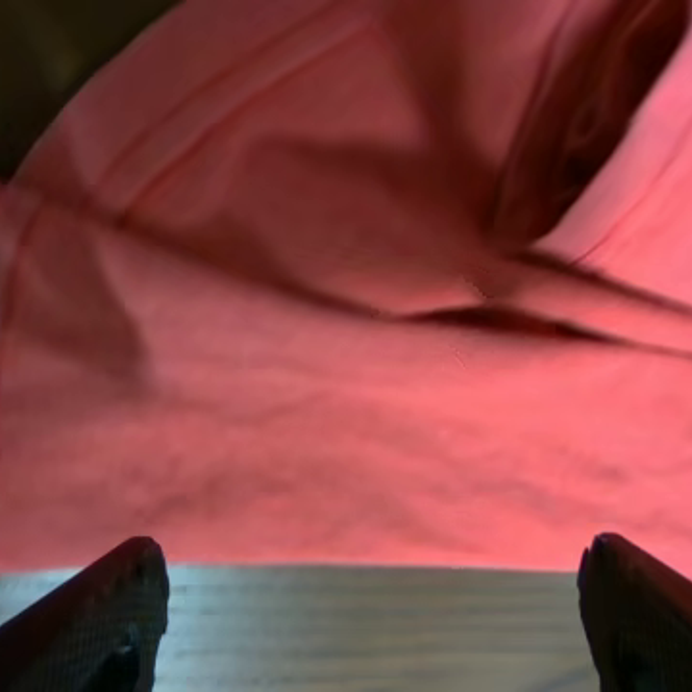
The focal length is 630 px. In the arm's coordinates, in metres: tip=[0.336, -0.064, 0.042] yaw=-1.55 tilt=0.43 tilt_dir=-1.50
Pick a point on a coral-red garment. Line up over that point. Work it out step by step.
Coral-red garment: at (189, 364)
Where the gripper would land: (288, 429)
Offset right in the picture ~ -0.019 m
Offset up in the picture ~ 0.018 m
Picture right, in the arm's axes = (cos(yaw), sin(yaw)) = (cos(-1.55), sin(-1.55)) = (0.021, -1.000)
Picture up, in the arm's axes = (-sin(yaw), cos(yaw)) = (1.000, 0.021)
Move = offset right * picture right + offset up * picture up = -0.019 * (0.021, -1.000) + 0.018 * (1.000, 0.021) = (0.018, 0.019) m
Target = tip + move = (0.336, -0.064) + (0.018, 0.019) = (0.354, -0.045) m
Distance to move = sqrt(0.018**2 + 0.019**2) = 0.026 m
Lined up to begin with (within 0.02 m)? 0.026 >= 0.02, so no
